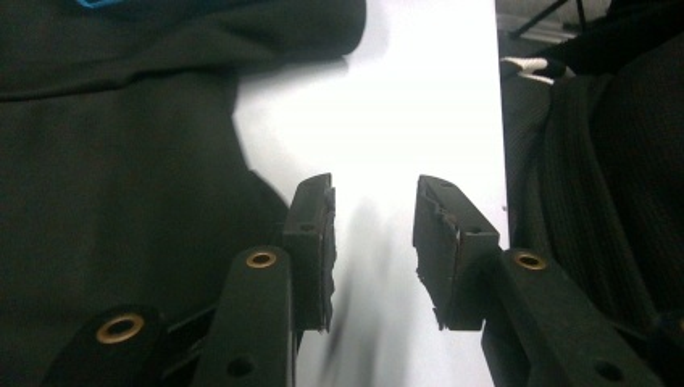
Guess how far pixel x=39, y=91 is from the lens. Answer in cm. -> 17.2
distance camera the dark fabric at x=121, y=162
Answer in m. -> 0.160
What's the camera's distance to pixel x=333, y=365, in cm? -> 12.7
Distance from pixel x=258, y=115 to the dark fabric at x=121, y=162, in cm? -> 6.7
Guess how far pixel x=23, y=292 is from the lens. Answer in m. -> 0.134
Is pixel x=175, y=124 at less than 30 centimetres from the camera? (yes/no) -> Yes
